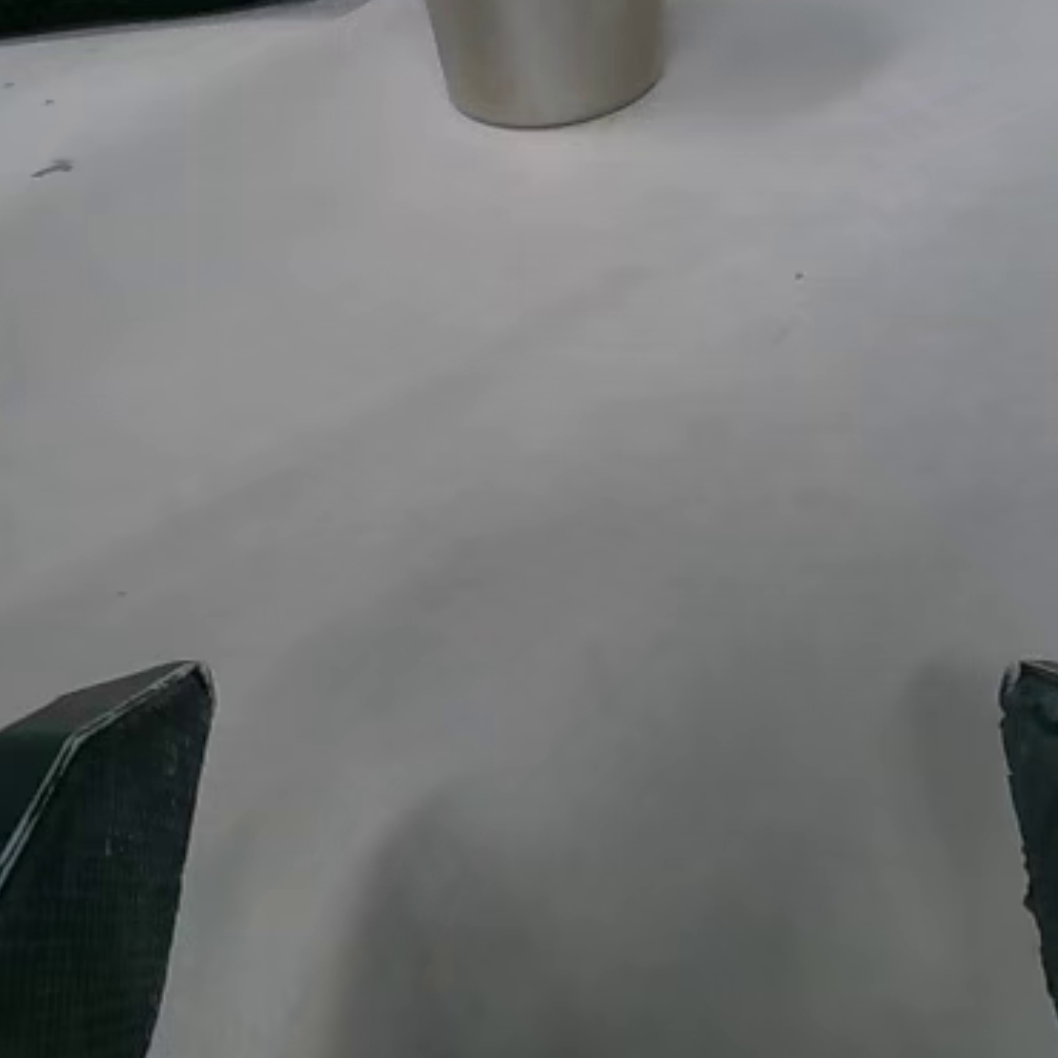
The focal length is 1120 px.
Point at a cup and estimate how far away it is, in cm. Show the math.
Location: (544, 7)
Edges: (427, 11), (664, 11)
Size in pixels = 664 − 427 = 237 px
True size ≈ 4.7 cm
Distance = focal length × true size ÷ size in pixels = 1120 × 4.7 ÷ 237 = 22.2 cm
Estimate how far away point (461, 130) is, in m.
0.23
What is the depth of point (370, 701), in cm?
13.7
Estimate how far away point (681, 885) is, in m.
0.12
